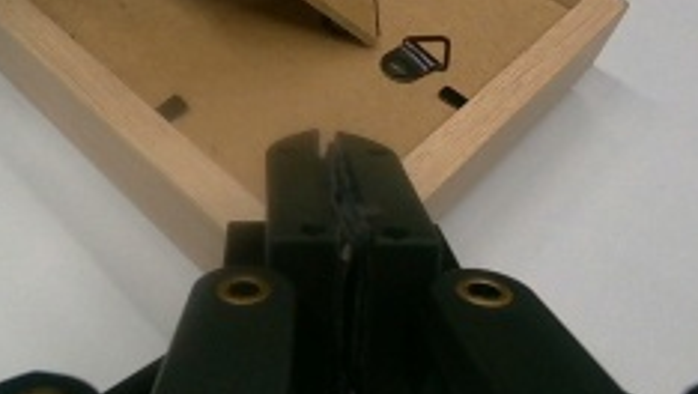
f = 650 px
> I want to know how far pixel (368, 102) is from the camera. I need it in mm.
It's 142 mm away.
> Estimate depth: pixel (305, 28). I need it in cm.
The camera is 15.2 cm from pixel (305, 28).
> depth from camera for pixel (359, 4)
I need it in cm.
The depth is 15.2 cm.
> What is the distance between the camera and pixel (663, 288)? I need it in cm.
Its depth is about 15.9 cm.
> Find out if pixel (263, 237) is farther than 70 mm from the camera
yes
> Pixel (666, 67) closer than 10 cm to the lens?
no
